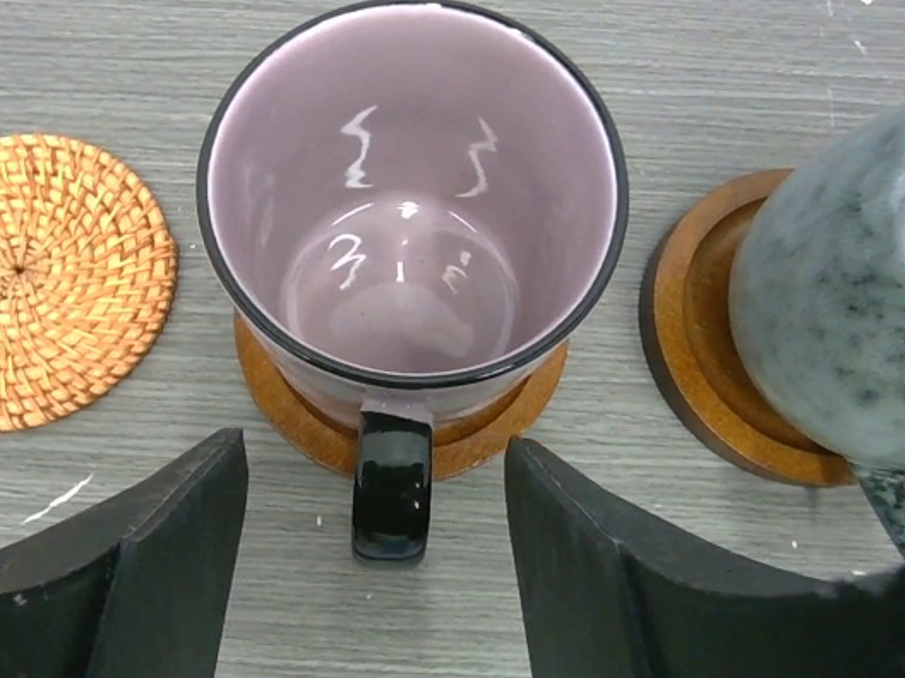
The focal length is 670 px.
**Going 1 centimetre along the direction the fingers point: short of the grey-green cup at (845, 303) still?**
yes

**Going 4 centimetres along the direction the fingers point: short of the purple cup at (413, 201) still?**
yes

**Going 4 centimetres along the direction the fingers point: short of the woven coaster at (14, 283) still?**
yes

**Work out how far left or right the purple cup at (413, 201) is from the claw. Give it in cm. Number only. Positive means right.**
+1.1

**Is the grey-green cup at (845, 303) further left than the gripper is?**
no

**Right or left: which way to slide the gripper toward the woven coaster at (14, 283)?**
left

